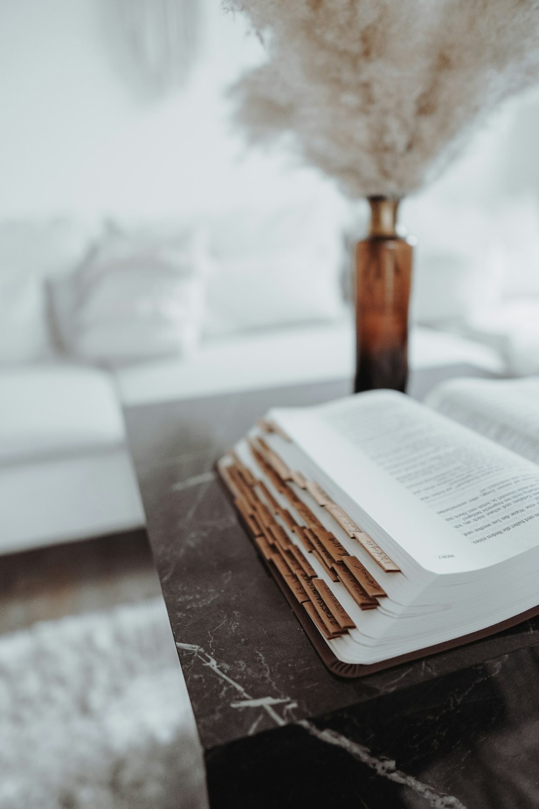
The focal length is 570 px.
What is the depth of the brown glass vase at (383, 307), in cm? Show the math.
Edges: (382, 197), (381, 389)
Actual span ≈ 31.0 cm
Span in pixels = √((382 − 381)² + (389 − 197)²) = 192 px
Depth = focal length × actual span ÷ span in pixels = 570 × 31.0 ÷ 192 = 92.0 cm
